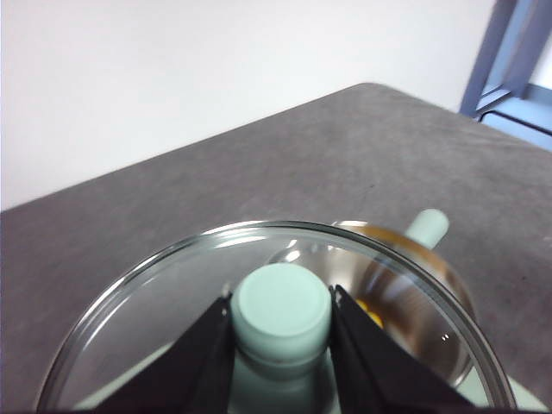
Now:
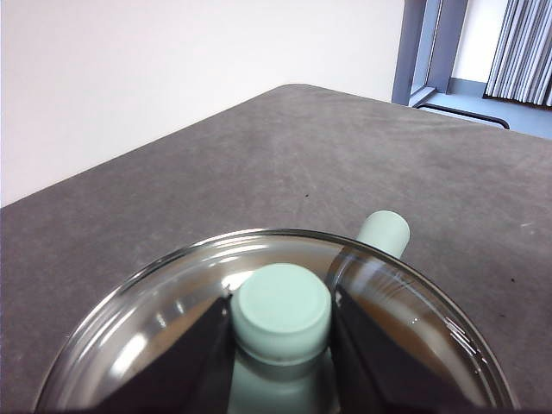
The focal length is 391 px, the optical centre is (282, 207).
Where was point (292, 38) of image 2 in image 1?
[378, 43]
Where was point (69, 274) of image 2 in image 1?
[197, 216]
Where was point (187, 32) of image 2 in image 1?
[294, 36]
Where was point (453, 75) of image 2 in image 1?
[530, 82]
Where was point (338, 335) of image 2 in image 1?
on the gripper
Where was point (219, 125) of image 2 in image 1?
[305, 114]
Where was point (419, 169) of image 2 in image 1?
[470, 178]
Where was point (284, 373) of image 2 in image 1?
moved
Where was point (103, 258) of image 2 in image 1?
[219, 209]
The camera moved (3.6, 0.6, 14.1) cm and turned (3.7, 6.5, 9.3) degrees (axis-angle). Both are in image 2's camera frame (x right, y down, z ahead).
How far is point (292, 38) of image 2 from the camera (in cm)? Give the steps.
Same point in image 1: (378, 43)
Lens distortion: small
Without the rotation = (378, 43) rotated by (-3.7, -6.5, -9.3) degrees = (306, 65)
Disparity in y = 65 − 38 = 27 px
Pixels from centre = 65 − 207 = -142 px
Depth = (focal length × move down − pixels from centre × move ahead) ÷ disparity = (391 × 0.6 − (-142) × 14.1) ÷ 27 = (234.6 − (-2002.2)) ÷ 27 = 2236.8 ÷ 27 = 82.8 cm
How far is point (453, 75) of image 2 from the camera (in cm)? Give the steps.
Same point in image 1: (530, 82)
Lens distortion: small
Without the rotation = (530, 82) rotated by (-3.7, -6.5, -9.3) degrees = (449, 84)
Disparity in y = 84 − 75 = 9 px, too small to triangulate
Estimated depth ≈ 298.3 cm
